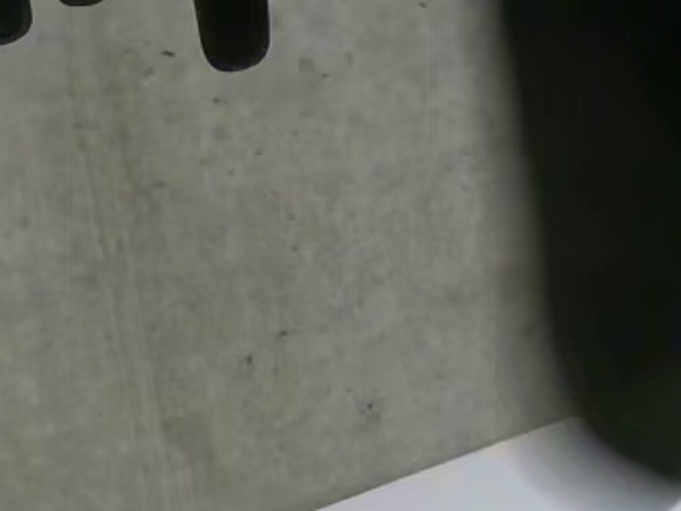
<question>Is the spot at (328, 456) less than 16 inches from the camera? Yes or no?</question>
<answer>no</answer>
<question>For this image, determine the depth of the spot at (144, 43). Measure in inches. Digits only.</question>
<answer>25.5</answer>
<question>closer to camera: the spot at (117, 174) or the spot at (508, 260)?</question>
<answer>spot at (117, 174)</answer>
<question>Find the real distance, not the image one, between the spot at (170, 231) and the spot at (117, 174). Measure in inches. Digits only.</question>
<answer>2.6</answer>
<question>distance camera the spot at (365, 258)
Measure in inches. Digits only.</question>
<answer>30.0</answer>
